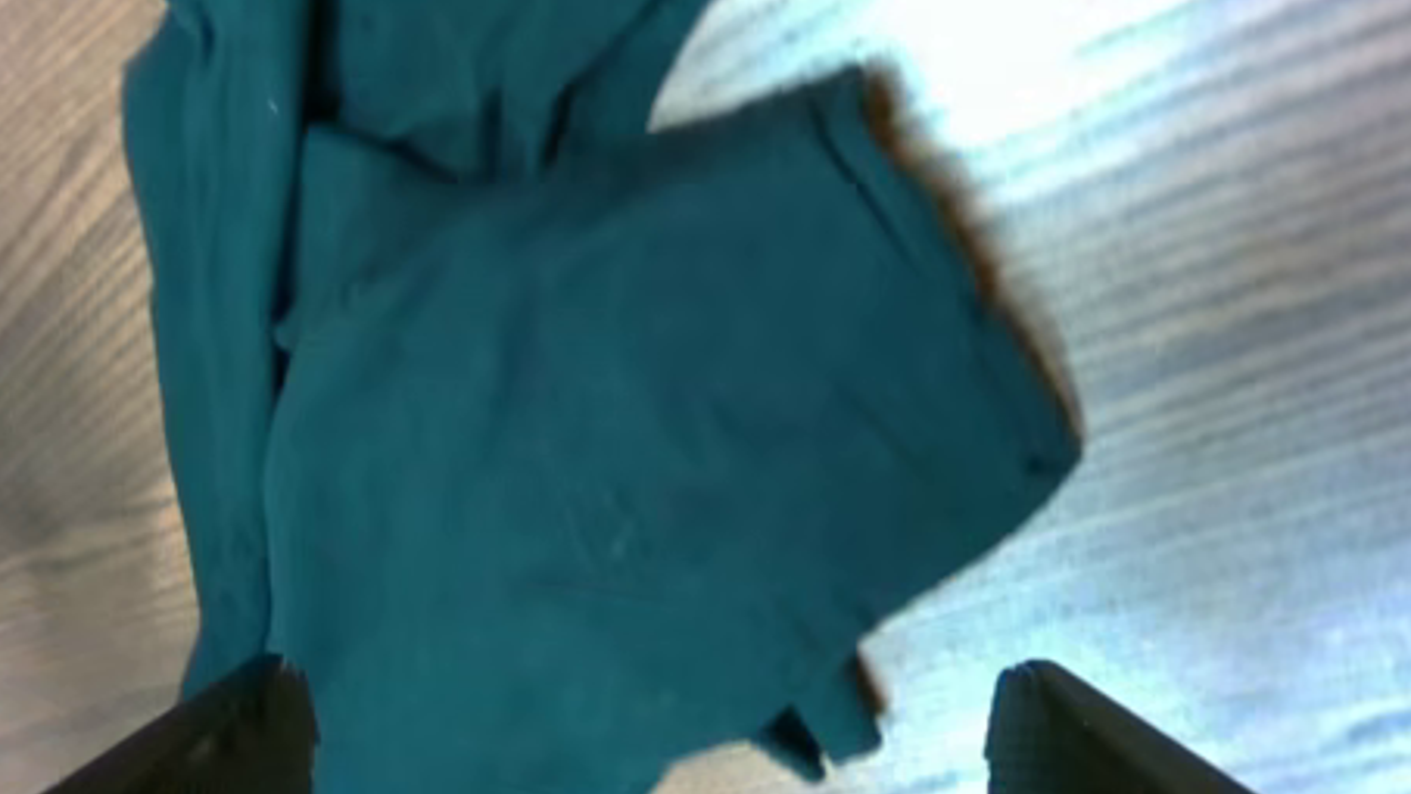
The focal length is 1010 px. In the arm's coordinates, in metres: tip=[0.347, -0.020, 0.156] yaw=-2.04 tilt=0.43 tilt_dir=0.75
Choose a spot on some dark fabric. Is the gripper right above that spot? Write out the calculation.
Dark fabric: pixel (612, 412)
Where the gripper would land: (923, 316)
Error right in the image ≈ -0.079 m
Error up in the image ≈ -0.034 m
Image right, in the arm's axes = (cos(yaw), sin(yaw)) = (cos(-2.04), sin(-2.04)) = (-0.452, -0.892)
Image up, in the arm's axes = (-sin(yaw), cos(yaw)) = (0.892, -0.452)
Move = error right × image right + error up × image up = -0.079 × (-0.452, -0.892) + (-0.034) × (0.892, -0.452) = (0.005, 0.086) m
Target = tip + move = (0.347, -0.020) + (0.005, 0.086) = (0.352, 0.066) m
Distance to move = √(0.005² + 0.086²) = 0.086 m
Lined up (within 0.02 m)? 0.086 ≥ 0.02, so no
